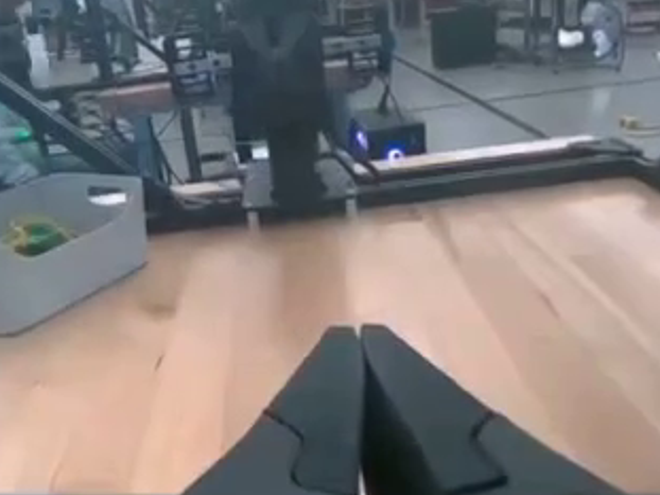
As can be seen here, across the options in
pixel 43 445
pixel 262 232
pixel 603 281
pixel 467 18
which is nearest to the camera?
pixel 43 445

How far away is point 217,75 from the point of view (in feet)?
1.966

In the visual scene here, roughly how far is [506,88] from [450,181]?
4243 mm

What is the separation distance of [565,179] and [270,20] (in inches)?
15.34

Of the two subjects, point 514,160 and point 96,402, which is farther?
point 514,160

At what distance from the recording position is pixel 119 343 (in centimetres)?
52.5

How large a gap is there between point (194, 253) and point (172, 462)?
33.3 cm

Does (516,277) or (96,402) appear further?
(516,277)

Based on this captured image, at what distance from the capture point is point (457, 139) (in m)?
3.928

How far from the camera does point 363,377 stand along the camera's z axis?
0.090 m

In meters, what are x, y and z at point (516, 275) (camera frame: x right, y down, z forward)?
(0.151, 0.023, 0.572)

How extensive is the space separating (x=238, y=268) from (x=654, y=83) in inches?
188.96

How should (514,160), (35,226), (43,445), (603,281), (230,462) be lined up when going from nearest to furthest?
(230,462) → (43,445) → (603,281) → (35,226) → (514,160)

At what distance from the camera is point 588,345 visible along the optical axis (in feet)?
1.518

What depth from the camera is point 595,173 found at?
0.789m

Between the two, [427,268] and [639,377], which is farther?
[427,268]

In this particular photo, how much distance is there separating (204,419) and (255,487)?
37.7cm

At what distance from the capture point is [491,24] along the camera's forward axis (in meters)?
4.857

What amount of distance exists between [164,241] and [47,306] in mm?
187

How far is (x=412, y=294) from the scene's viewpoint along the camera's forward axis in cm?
56.0

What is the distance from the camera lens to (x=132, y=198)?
0.638 metres

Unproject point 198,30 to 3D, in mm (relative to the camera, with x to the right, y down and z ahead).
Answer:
(-113, -185, 587)

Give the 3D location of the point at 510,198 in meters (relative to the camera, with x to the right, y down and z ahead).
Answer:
(0.193, -0.052, 0.758)
